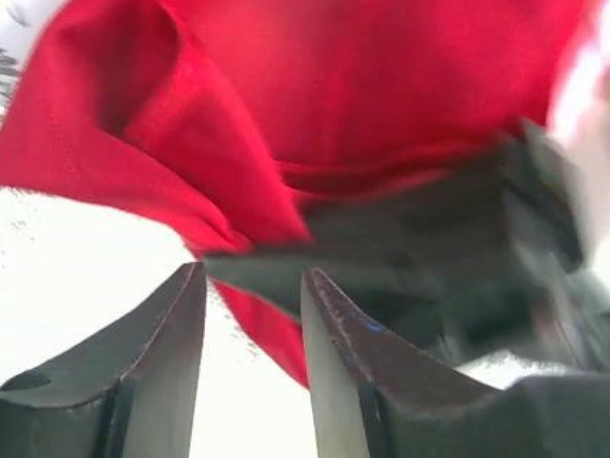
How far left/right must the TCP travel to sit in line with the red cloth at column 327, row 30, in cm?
Right: 2.7 centimeters
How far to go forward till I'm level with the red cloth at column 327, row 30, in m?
0.105 meters
